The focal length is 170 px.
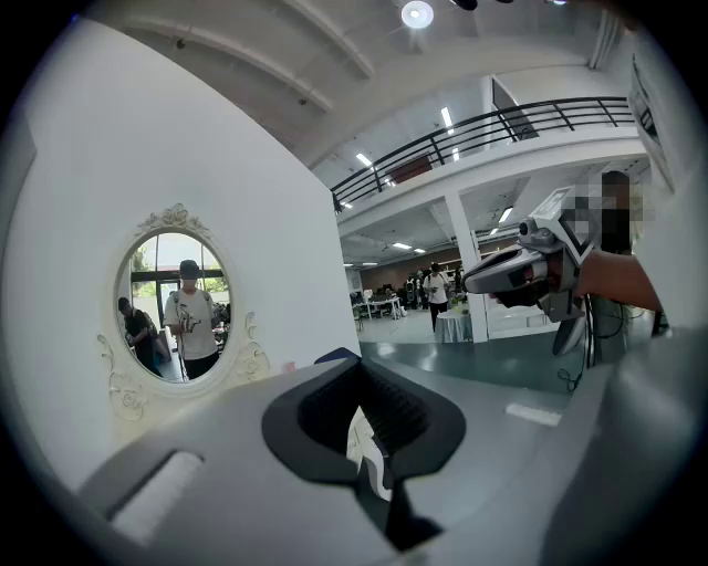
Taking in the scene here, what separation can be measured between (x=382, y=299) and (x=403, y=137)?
4.70m

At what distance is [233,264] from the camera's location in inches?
24.61

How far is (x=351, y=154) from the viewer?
4183mm

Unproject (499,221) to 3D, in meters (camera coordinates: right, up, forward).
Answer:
(3.805, 1.581, 3.457)

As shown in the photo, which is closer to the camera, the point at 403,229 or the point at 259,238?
the point at 259,238

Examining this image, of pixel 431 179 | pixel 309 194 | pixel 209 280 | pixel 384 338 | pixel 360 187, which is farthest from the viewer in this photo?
pixel 384 338

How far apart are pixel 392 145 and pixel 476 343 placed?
5086 millimetres

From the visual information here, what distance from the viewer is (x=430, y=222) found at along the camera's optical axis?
3.70m

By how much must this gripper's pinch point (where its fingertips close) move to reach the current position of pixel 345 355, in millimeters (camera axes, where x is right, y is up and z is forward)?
(-71, -444, 952)

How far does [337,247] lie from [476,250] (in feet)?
6.89

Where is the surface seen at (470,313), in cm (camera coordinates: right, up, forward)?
(174.1, -48.5, 220.5)

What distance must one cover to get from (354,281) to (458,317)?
11.019 feet

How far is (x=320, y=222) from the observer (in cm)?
115.7

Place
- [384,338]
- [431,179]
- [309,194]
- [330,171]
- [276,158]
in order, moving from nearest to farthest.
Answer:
[276,158], [309,194], [431,179], [384,338], [330,171]

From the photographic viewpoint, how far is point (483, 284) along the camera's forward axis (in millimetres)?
184

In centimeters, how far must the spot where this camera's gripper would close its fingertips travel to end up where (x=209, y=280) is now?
76.6

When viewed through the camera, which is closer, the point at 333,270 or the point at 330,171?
the point at 333,270

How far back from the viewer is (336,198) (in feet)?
11.81

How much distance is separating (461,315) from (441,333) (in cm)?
45.3

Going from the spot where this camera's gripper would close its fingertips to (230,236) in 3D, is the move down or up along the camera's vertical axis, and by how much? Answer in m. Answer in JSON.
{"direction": "up", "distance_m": 0.263}

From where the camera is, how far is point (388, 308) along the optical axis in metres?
5.68

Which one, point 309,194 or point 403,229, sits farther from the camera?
point 403,229

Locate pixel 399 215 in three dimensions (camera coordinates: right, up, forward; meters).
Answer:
(0.805, 1.199, 2.835)

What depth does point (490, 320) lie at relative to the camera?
211.8cm

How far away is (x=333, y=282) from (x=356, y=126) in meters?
4.01

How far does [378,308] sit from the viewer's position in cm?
554.6

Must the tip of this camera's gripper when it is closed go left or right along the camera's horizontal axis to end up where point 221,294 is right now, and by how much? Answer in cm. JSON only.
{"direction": "left", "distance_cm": 56.8}
